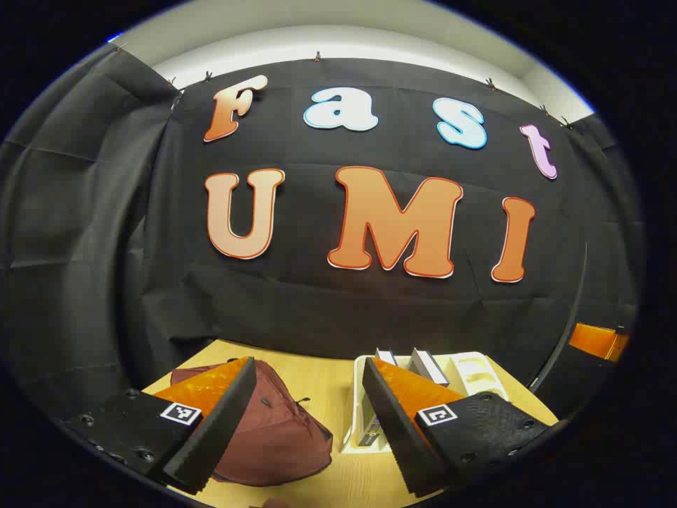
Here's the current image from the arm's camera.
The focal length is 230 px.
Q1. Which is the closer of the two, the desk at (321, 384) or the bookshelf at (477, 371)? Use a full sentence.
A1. Out of the desk at (321, 384) and the bookshelf at (477, 371), closest to the camera is the bookshelf.

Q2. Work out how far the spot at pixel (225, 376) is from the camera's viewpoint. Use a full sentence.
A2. The spot at pixel (225, 376) is at a depth of 99 mm.

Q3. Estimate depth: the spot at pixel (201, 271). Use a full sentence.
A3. In camera coordinates, the spot at pixel (201, 271) has a depth of 718 mm.

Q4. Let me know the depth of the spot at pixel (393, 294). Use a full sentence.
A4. From where the picture was taken, the spot at pixel (393, 294) is about 687 mm away.

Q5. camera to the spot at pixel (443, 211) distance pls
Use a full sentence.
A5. The spot at pixel (443, 211) lies at roughly 625 mm from the camera.

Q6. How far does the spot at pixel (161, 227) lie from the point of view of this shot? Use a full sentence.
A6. The spot at pixel (161, 227) is at a depth of 632 mm.

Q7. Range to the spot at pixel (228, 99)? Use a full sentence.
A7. The distance between the lens and the spot at pixel (228, 99) is 609 mm.

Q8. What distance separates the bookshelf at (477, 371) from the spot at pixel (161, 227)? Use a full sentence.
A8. The actual distance between the bookshelf at (477, 371) and the spot at pixel (161, 227) is close to 1144 mm.

